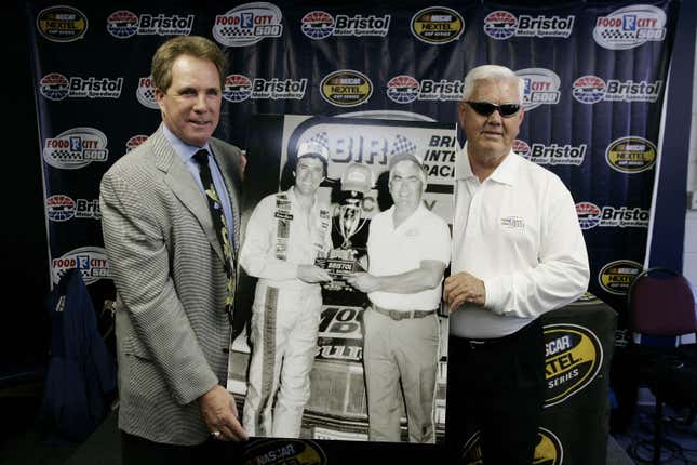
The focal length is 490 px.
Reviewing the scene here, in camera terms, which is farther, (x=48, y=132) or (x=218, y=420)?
(x=48, y=132)

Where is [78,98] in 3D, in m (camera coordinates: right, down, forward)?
(-2.01, -0.99, 3.63)

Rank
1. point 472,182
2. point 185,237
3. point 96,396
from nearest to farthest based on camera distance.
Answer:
point 185,237 < point 472,182 < point 96,396

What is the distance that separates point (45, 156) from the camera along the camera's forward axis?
3.65 metres

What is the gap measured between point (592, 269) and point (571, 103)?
123 cm

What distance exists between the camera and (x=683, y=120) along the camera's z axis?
3.58 metres

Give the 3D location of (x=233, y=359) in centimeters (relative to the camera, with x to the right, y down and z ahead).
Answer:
(-34, 38, 145)

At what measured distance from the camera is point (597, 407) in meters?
2.41

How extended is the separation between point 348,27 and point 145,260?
2787 mm

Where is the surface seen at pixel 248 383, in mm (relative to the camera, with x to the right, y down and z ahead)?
(-299, 449, 1453)

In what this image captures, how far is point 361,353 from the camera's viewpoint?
4.92ft

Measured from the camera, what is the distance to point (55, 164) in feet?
12.0

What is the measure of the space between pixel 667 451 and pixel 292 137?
3.06 m

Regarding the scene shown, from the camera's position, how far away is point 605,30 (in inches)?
137

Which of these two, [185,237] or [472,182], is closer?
[185,237]

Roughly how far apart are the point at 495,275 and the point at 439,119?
2.21 metres

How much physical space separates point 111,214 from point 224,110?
248 cm

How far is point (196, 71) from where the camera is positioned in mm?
1367

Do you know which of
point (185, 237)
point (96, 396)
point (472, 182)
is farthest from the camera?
point (96, 396)

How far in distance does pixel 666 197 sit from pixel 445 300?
9.83 feet

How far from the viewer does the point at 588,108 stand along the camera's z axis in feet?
11.6

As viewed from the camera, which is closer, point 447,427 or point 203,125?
point 203,125

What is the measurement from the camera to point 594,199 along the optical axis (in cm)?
358
